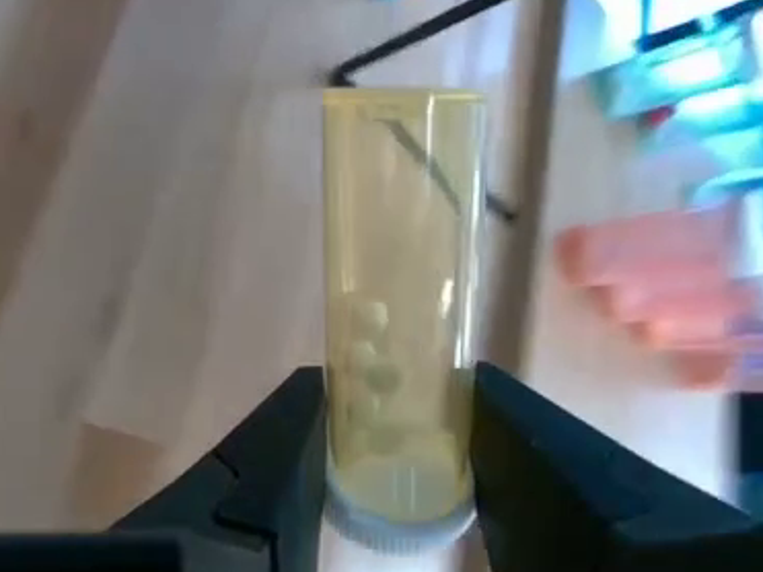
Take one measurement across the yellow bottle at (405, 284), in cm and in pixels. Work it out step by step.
Physical size ≈ 6.6 cm
Edge pixels: (405, 89), (405, 550)
Size in the image = 550 − 89 = 461 px
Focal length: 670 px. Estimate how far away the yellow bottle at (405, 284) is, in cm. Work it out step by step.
Distance = focal length × physical size / size in the image = 670 × 6.6 / 461 = 9.6 cm
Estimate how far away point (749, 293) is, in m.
0.22
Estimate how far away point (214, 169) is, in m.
0.32
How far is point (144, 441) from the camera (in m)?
0.28
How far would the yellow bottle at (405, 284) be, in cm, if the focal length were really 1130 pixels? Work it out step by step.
Distance = focal length × physical size / size in the image = 1130 × 6.6 / 461 = 16.2 cm
